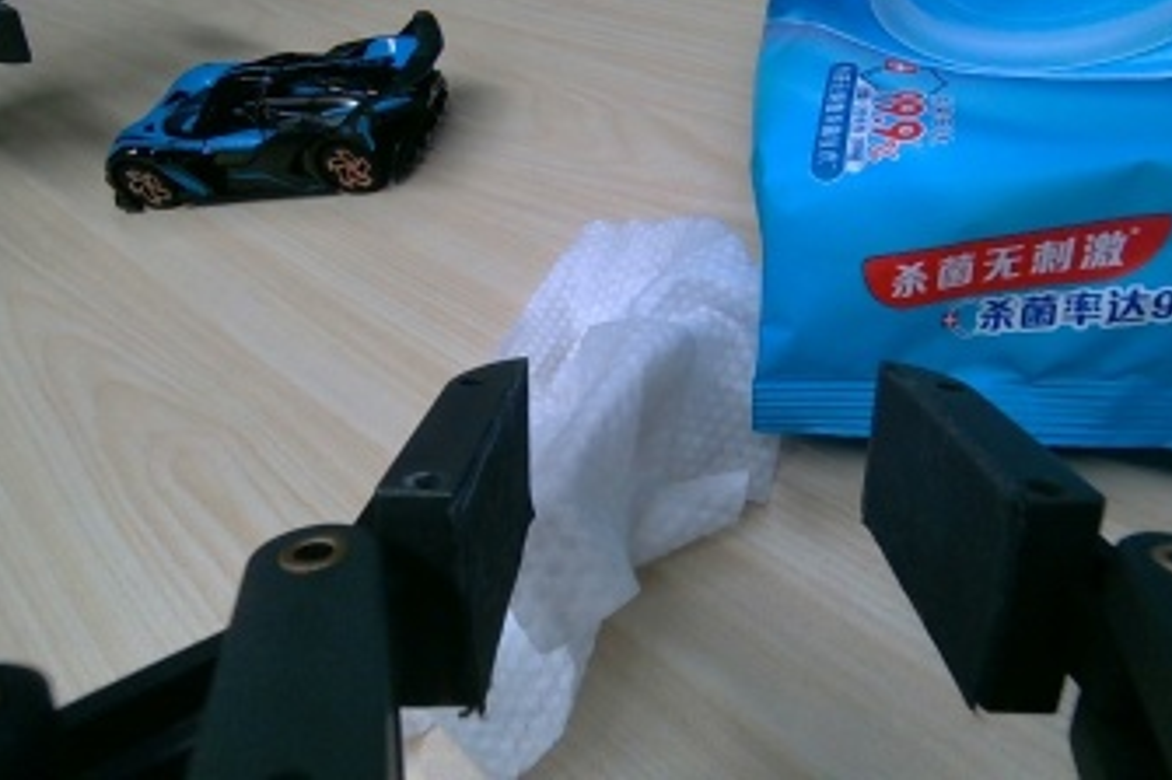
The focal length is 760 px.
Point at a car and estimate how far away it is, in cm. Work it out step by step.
Location: (285, 124)
Endpoints: (105, 173), (445, 89)
Apparent size = sqrt((445 - 105)^2 + (173 - 89)^2) = 350 px
True size ≈ 13.4 cm
Depth = focal length * true size / apparent size = 760 * 13.4 / 350 = 29.1 cm
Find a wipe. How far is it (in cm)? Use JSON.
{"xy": [1075, 243], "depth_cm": 13.6}
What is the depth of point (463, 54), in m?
0.33
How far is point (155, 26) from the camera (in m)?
0.43
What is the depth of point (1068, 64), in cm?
15.2
